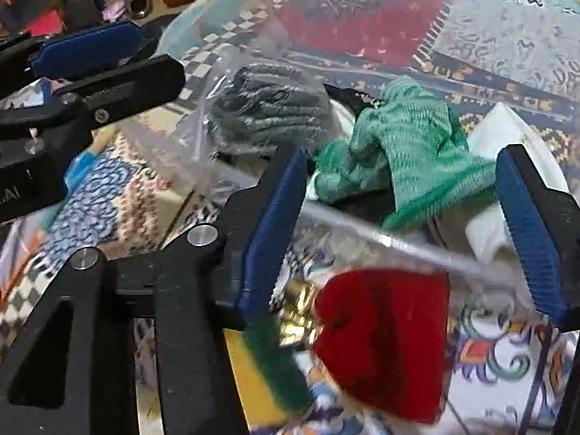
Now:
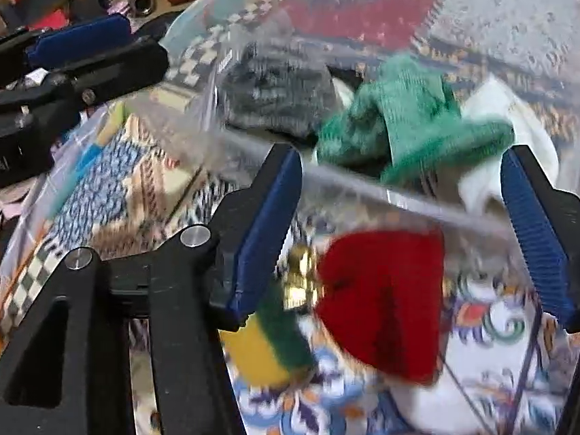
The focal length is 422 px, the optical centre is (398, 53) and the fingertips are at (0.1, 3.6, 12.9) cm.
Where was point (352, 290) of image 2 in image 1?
[352, 328]
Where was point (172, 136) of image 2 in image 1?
[163, 156]
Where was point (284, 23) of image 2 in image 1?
[280, 37]
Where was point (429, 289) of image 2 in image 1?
[432, 328]
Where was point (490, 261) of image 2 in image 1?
[495, 296]
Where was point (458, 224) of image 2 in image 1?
[467, 272]
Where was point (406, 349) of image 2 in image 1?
[408, 388]
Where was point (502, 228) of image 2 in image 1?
[511, 273]
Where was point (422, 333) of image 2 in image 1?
[424, 371]
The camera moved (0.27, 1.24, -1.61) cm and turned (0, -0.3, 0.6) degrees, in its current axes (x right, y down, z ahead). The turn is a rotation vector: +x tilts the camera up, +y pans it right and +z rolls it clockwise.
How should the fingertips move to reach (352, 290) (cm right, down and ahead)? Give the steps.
Match in image 1: (352, 328)
Lens distortion: too large to triangulate
Depth: about 17.8 cm
Right of the camera: about -2.2 cm
Down from the camera: about 11.4 cm
From the fingertips = (right, down, depth) - fingertips = (-2.2, 11.4, 17.8) - (0.1, 3.6, 12.9) = (-2.3, 7.8, 4.9) cm
If I closed now, would that point be between the fingertips? no
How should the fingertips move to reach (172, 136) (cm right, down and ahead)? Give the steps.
Match in image 1: (163, 156)
Lens distortion: too large to triangulate
Depth: about 22.9 cm
Right of the camera: about -13.9 cm
Down from the camera: about 5.2 cm
From the fingertips = (right, down, depth) - fingertips = (-13.9, 5.2, 22.9) - (0.1, 3.6, 12.9) = (-14.0, 1.6, 10.0) cm
If I closed now, would that point be between the fingertips? no
